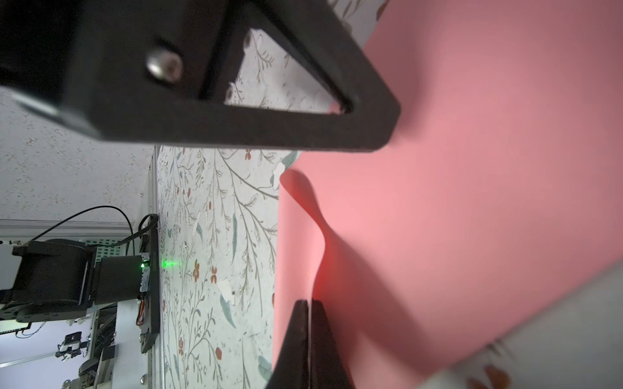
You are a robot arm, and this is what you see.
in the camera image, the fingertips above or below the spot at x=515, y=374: Above
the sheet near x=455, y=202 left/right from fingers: Right 1.7 inches
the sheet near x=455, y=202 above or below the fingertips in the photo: Above
